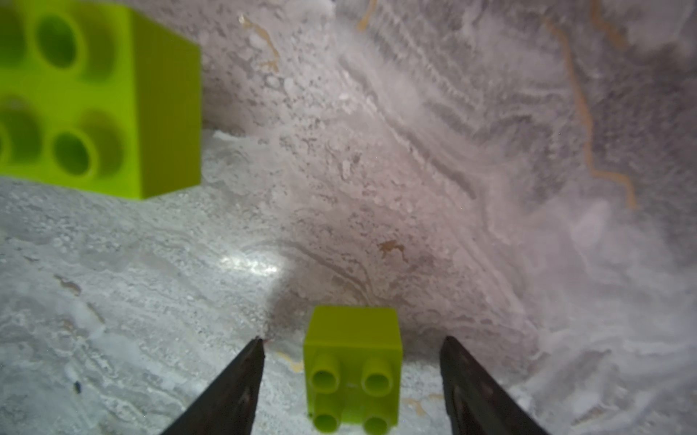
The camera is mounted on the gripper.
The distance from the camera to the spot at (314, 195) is 85 mm.
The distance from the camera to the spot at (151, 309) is 102 mm.
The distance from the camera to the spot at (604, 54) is 70 mm.
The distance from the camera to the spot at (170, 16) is 74 mm.
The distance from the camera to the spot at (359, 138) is 80 mm.
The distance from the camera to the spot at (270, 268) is 94 mm.
